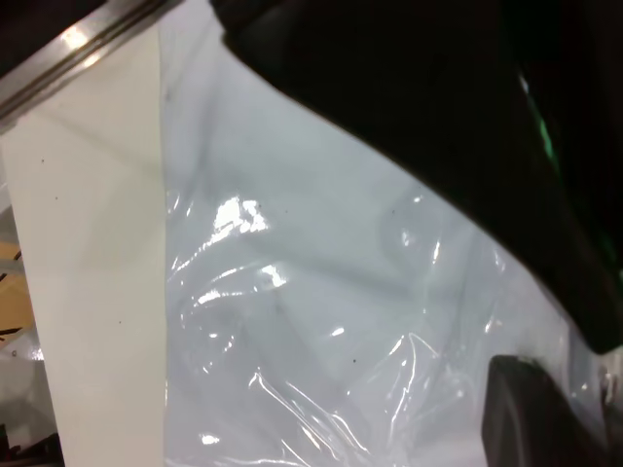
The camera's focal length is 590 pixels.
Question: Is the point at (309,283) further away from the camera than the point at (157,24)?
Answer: no

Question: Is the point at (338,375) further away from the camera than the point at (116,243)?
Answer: no

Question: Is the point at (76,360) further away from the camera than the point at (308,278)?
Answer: yes

